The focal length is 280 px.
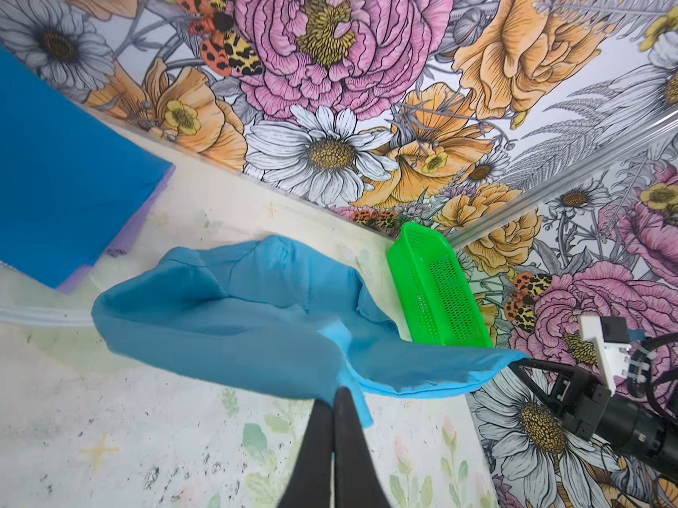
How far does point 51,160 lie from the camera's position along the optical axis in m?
0.334

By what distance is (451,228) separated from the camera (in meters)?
0.941

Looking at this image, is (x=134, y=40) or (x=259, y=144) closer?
(x=134, y=40)

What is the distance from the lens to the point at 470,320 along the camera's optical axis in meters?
0.835

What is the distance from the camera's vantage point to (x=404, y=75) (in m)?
0.498

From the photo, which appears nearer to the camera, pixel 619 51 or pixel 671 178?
pixel 619 51

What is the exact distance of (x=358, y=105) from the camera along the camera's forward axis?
1.747ft

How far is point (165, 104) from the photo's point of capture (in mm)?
478

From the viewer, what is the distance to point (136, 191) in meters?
0.385

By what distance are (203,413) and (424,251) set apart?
74.0 centimetres

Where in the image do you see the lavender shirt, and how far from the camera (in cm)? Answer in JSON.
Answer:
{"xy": [131, 229], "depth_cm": 38.5}

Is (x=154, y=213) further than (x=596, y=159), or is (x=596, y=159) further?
(x=596, y=159)

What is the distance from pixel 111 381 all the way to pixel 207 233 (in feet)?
0.765

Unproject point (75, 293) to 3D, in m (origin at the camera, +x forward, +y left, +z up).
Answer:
(0.334, 0.313, -0.043)

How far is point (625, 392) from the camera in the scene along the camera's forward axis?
38.9 cm

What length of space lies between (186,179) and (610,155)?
97.1 cm

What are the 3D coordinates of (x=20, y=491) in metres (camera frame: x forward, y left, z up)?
(0.255, 0.283, -0.197)

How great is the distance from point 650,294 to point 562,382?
0.444 meters
